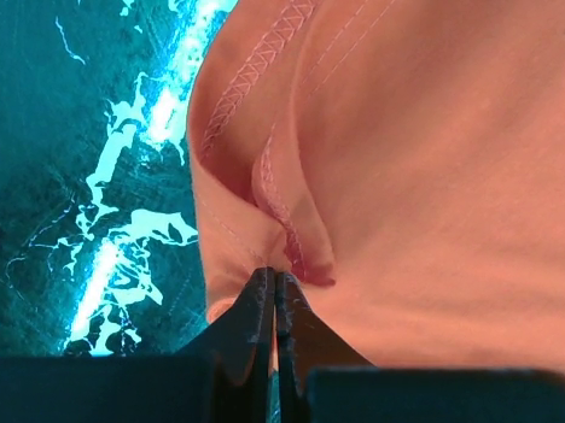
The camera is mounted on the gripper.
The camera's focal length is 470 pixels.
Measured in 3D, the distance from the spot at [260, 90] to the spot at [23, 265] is twelve centimetres.
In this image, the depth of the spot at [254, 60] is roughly thirteen centimetres.
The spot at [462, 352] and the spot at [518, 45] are eleven centimetres apart.
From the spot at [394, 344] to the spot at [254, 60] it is eleven centimetres.
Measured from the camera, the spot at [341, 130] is fourteen centimetres away.
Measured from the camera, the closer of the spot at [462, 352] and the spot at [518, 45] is the spot at [518, 45].
